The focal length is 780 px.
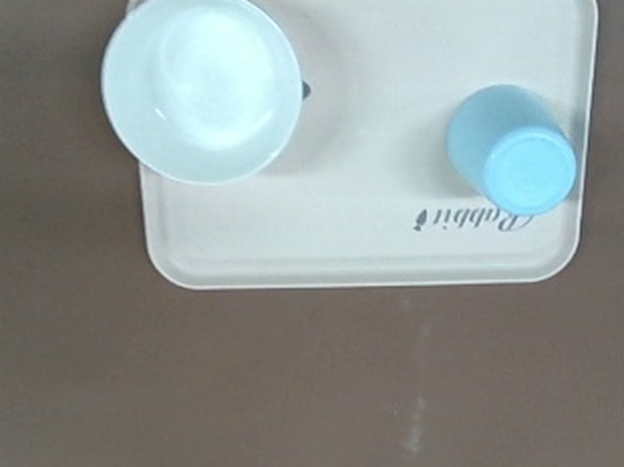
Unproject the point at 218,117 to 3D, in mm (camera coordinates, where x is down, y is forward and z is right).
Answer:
(-76, 510, -61)

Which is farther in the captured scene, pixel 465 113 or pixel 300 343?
pixel 300 343

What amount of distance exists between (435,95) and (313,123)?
85 mm

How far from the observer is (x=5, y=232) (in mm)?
557

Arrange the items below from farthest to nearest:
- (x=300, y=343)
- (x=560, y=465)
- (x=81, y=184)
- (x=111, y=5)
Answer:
(x=560, y=465)
(x=300, y=343)
(x=81, y=184)
(x=111, y=5)

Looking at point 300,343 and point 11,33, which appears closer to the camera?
point 11,33

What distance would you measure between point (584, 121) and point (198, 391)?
345mm

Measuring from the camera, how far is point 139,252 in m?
0.563

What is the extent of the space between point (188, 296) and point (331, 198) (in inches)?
5.07

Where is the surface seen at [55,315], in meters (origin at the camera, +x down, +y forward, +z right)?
(0.060, 0.581, -0.189)

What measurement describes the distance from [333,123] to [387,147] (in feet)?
0.135

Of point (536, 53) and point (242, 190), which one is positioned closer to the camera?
point (536, 53)

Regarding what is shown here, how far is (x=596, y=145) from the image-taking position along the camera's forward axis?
1.757 feet

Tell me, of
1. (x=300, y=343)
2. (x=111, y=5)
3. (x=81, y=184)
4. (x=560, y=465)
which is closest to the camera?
(x=111, y=5)

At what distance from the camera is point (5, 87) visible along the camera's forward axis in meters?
0.520

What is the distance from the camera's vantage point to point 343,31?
19.93 inches

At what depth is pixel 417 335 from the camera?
58.7cm

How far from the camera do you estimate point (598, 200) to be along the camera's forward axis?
0.549 m

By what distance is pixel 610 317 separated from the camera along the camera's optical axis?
22.91 inches

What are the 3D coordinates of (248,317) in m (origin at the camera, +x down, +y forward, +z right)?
(0.061, 0.581, -0.046)

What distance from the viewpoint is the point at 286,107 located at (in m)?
0.490

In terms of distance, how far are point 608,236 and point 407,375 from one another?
18.1 centimetres

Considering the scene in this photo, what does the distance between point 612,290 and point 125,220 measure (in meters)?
0.358
